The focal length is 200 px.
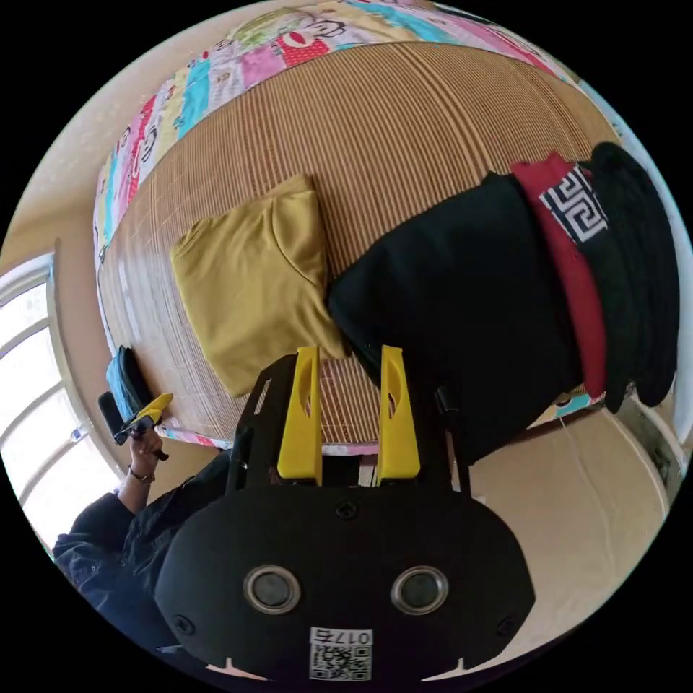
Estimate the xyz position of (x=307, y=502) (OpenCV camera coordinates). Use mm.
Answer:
(-10, 40, 46)

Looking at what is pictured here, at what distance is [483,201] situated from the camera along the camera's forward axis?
14.1 cm

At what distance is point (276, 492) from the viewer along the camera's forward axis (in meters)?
0.048

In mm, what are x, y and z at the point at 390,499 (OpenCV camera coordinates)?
(12, 40, 46)

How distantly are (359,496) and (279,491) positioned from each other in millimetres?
22

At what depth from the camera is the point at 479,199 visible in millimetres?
143

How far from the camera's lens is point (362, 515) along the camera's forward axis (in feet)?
0.140

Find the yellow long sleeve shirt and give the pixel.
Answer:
(253,289)

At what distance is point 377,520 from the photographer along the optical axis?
0.136ft

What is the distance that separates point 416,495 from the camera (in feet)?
0.154

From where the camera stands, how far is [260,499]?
0.150 feet

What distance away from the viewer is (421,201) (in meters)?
0.178
